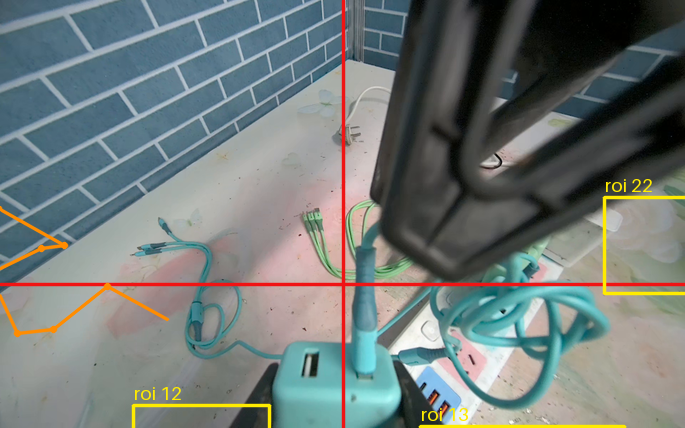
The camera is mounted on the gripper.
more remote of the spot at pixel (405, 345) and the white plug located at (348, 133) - the white plug located at (348, 133)
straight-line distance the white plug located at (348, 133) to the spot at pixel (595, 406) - 44 centimetres
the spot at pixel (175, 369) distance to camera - 26 centimetres
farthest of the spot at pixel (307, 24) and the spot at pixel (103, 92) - the spot at pixel (307, 24)
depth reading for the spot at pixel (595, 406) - 22 centimetres
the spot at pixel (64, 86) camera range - 31 centimetres
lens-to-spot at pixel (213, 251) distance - 34 centimetres
